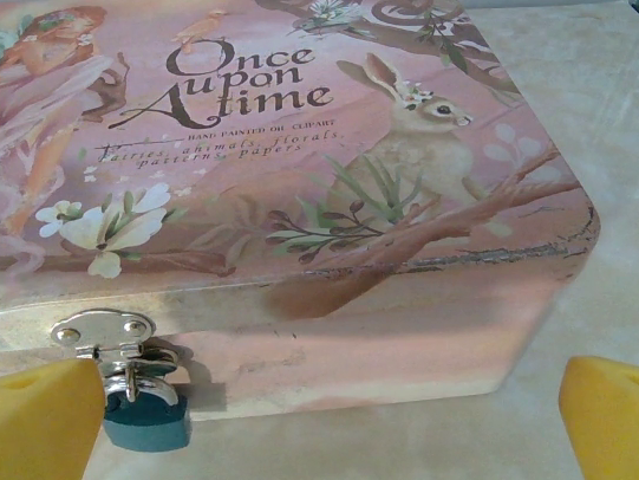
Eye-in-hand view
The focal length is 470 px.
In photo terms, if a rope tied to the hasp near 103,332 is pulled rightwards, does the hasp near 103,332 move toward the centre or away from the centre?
toward the centre

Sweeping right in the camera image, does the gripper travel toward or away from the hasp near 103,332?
away from

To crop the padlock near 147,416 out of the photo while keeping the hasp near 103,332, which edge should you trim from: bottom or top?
bottom

